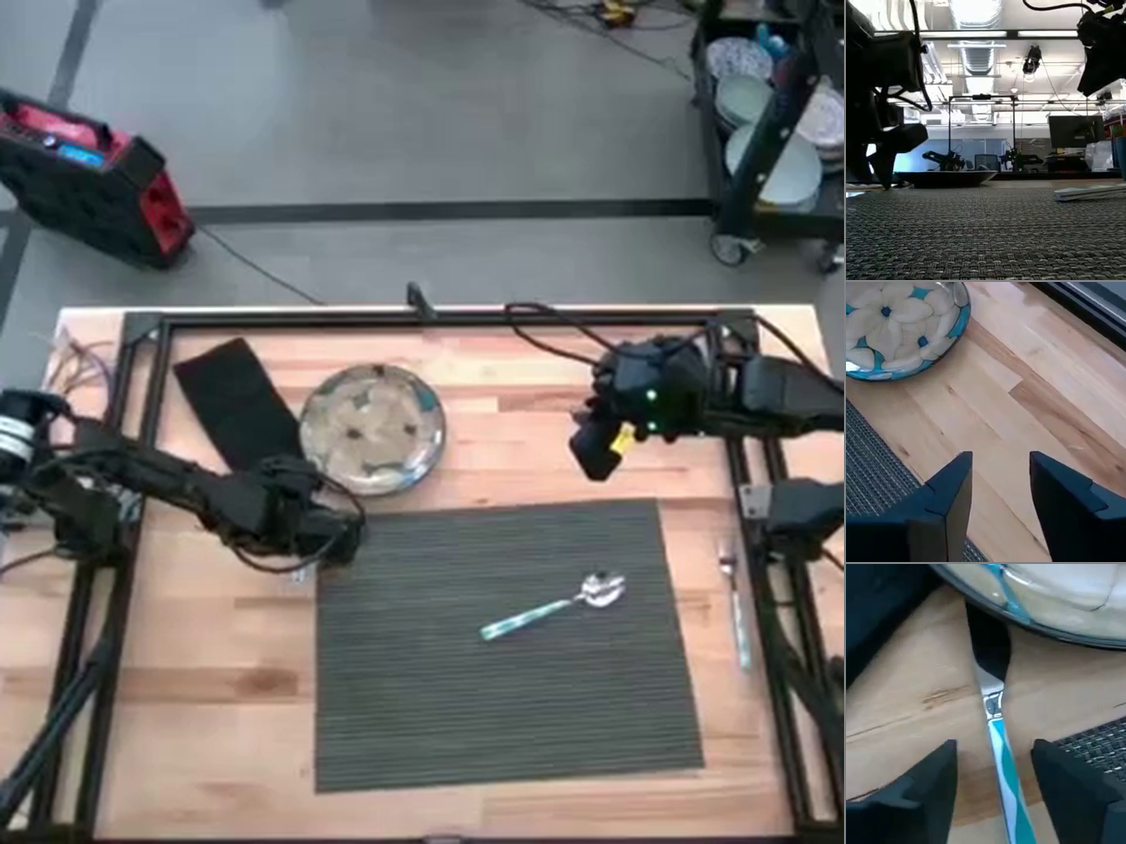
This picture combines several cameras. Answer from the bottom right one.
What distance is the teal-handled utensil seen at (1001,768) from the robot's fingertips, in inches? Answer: About 0.3 inches
